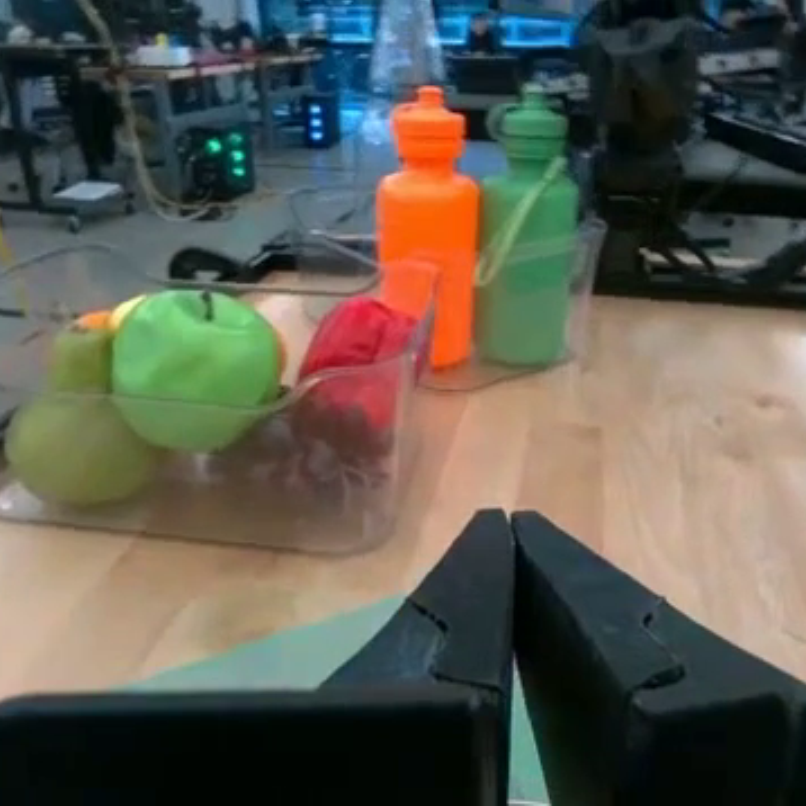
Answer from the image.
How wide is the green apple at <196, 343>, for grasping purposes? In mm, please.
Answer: Roughly 73 mm.
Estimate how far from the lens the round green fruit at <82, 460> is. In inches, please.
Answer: It's roughly 13.6 in from the lens.
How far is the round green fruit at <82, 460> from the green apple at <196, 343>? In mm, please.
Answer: About 85 mm.
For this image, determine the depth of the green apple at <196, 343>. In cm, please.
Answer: 32.4 cm from the camera.
